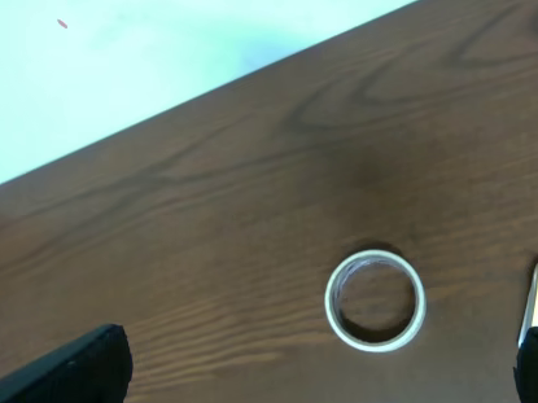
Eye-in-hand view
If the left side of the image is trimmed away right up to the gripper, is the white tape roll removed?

no

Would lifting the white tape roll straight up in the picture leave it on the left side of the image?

no

